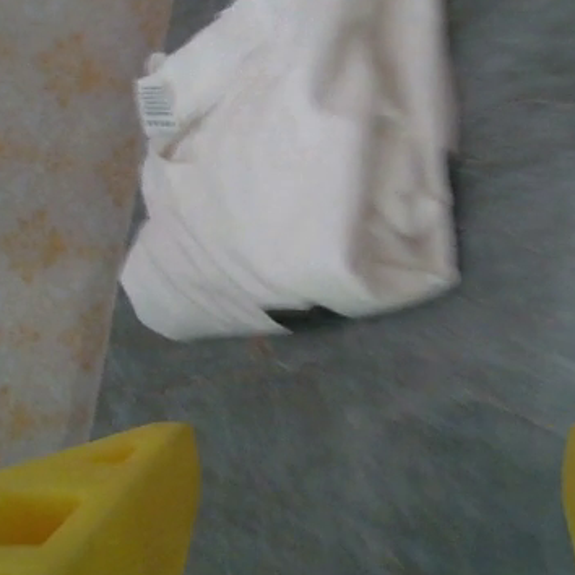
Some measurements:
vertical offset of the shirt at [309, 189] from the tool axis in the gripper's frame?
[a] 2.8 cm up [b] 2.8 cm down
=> [b]
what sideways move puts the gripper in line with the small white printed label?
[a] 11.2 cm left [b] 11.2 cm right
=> [a]
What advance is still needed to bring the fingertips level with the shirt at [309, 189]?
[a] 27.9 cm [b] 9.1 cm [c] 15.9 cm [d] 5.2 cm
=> [c]
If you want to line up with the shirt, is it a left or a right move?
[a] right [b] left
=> [b]
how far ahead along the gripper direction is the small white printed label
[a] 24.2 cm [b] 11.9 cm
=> [a]
